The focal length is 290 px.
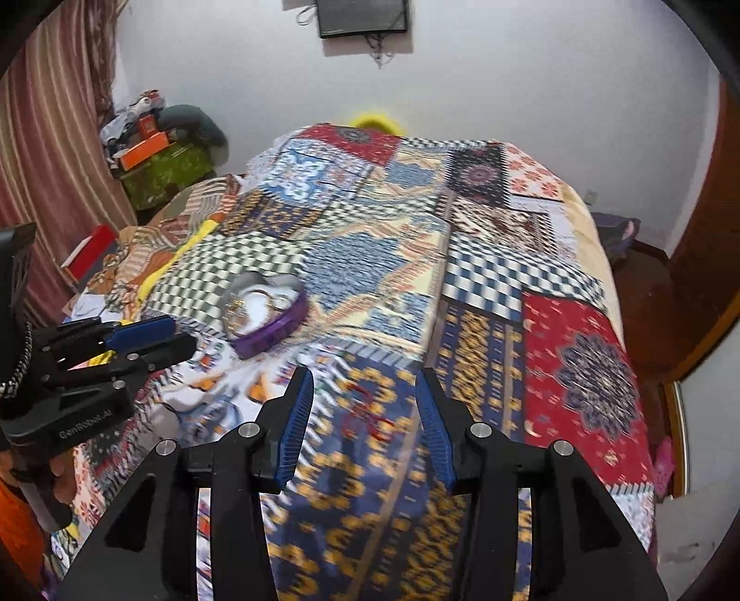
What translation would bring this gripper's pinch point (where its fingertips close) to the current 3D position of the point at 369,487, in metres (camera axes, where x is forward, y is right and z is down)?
(0.023, 0.005, 0.077)

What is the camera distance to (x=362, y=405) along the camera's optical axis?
0.20 m

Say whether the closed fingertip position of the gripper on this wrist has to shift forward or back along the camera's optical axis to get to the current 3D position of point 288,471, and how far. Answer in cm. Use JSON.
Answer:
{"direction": "back", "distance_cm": 5.7}

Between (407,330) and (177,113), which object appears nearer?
(407,330)

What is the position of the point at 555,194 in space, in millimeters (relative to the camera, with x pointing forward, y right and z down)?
(488, 429, -243)

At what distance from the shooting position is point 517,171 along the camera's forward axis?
54.1 cm

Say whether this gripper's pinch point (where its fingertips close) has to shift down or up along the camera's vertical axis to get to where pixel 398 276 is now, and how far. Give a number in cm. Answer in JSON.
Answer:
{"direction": "up", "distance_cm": 6.6}

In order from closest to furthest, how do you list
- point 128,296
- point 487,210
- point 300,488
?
point 300,488 < point 487,210 < point 128,296

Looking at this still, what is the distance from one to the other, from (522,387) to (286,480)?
0.685 ft

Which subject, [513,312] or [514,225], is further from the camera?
[514,225]

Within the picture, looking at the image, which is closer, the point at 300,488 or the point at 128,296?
the point at 300,488

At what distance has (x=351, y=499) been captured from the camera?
0.479ft

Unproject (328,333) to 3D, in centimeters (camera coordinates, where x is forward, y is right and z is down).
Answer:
(25.0, -2.8, 2.4)

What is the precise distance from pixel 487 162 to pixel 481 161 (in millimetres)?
15

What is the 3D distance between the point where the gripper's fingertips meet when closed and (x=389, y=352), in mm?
102

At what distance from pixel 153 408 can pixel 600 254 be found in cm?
73.8

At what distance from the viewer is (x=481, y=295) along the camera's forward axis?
26.8cm

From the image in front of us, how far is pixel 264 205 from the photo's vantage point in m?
0.51

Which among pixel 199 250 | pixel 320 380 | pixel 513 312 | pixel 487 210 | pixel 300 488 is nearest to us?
pixel 300 488

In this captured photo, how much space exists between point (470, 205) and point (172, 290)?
0.50m

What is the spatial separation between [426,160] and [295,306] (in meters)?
0.58

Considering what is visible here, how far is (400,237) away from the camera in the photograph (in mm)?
359

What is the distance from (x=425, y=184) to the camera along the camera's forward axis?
59.5cm

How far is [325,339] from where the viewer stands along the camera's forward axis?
0.24m

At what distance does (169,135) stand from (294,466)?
1714 mm

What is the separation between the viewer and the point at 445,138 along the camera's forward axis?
46.94 inches

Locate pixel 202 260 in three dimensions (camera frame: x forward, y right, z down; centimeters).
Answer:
(38.0, -23.7, -6.7)
